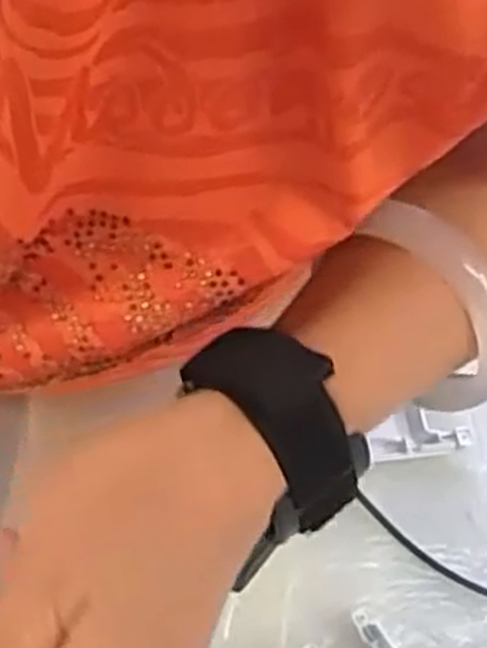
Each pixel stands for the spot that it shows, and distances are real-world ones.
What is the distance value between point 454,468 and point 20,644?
285mm

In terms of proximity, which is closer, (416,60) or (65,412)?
(416,60)

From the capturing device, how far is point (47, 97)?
0.659 ft

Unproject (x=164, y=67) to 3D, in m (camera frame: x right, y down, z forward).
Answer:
(-0.017, -0.055, 0.211)

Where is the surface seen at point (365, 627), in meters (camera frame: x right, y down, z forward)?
(0.054, 0.133, 0.404)

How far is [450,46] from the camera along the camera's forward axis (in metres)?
0.194

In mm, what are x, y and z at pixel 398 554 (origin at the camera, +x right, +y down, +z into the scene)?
(72, 107, 430)

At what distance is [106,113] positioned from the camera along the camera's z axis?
0.220 meters

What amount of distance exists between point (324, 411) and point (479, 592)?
22.5 cm

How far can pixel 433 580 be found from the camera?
42.8 centimetres

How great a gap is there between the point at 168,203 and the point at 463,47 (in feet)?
0.262

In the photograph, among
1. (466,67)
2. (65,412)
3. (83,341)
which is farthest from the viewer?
(65,412)

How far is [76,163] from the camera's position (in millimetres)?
229

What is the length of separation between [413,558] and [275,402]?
0.217 m

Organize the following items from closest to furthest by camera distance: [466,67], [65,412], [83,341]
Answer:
[466,67] < [83,341] < [65,412]

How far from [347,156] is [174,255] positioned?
5.2cm

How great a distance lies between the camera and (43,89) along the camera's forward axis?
19.9 cm

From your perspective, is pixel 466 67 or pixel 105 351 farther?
pixel 105 351

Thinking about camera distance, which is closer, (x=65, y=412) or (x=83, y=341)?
(x=83, y=341)

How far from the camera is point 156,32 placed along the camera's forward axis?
0.205m

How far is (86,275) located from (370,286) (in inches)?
3.15

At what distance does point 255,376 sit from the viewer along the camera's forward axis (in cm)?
24.8

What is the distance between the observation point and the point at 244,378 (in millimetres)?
249
